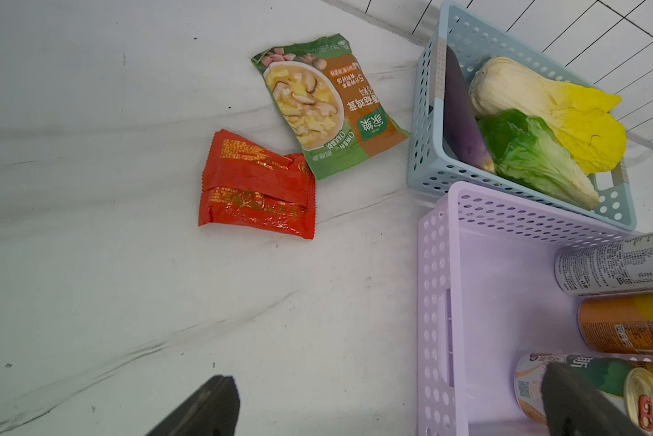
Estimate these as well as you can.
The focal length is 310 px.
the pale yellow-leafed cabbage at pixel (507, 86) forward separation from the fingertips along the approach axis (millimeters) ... 334
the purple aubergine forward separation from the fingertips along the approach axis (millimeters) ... 282
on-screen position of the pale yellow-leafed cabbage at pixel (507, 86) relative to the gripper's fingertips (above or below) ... above
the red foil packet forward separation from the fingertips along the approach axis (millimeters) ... 185
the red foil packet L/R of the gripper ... left
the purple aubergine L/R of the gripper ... right
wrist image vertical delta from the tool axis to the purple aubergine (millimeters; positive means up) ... 5
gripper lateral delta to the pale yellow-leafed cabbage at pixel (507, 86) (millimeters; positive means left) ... -170
